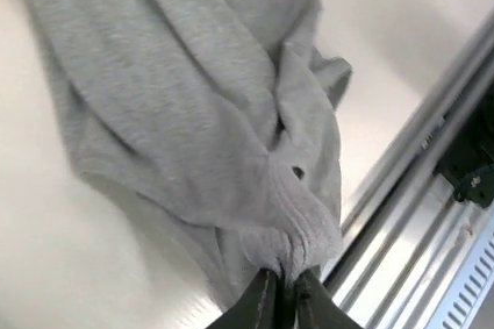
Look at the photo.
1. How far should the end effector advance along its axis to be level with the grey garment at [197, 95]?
about 8.8 in
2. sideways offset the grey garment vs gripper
3.1 in to the left
